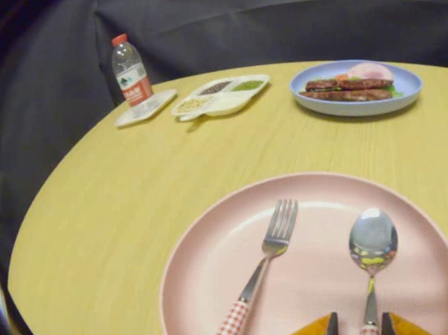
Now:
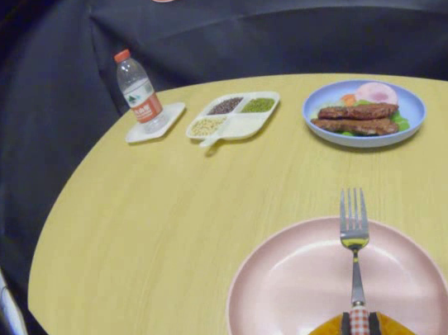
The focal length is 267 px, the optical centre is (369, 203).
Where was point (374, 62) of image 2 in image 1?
[371, 51]
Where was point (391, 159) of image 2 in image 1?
[384, 128]
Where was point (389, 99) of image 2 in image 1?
[384, 76]
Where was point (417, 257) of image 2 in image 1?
[414, 222]
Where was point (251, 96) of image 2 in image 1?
[242, 79]
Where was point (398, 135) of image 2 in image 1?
[391, 102]
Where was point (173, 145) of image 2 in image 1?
[158, 125]
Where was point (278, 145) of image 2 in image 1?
[262, 118]
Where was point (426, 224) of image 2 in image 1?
[425, 190]
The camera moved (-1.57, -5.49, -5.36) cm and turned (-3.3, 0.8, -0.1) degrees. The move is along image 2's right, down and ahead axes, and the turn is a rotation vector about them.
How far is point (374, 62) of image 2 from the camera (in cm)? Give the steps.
Same point in image 1: (371, 51)
Lens distortion: too large to triangulate
Depth by eye: about 60.1 cm
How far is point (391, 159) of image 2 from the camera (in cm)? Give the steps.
Same point in image 1: (384, 128)
Lens distortion: too large to triangulate
Depth by eye: about 37.0 cm
